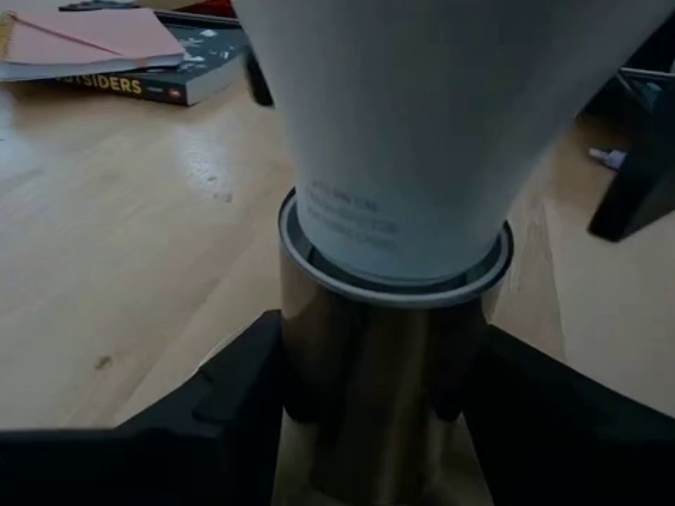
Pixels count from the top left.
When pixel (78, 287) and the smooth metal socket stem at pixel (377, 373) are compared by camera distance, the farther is pixel (78, 287).
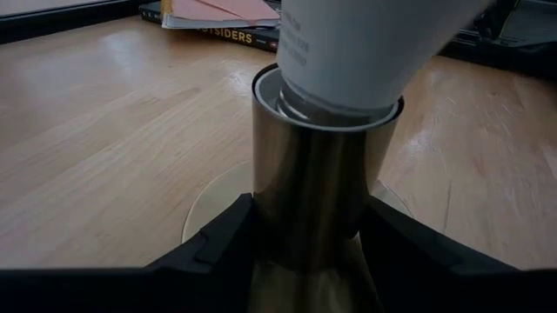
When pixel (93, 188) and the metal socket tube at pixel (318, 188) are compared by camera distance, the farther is pixel (93, 188).
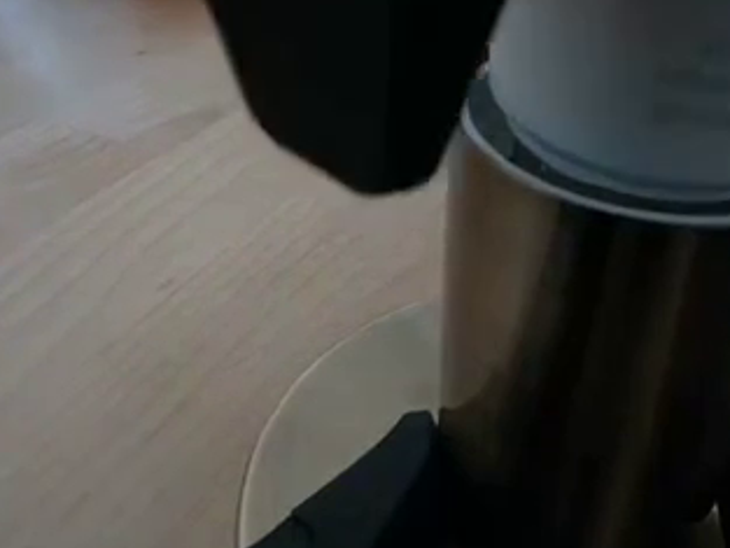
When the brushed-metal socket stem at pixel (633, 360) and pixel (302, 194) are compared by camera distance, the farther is pixel (302, 194).
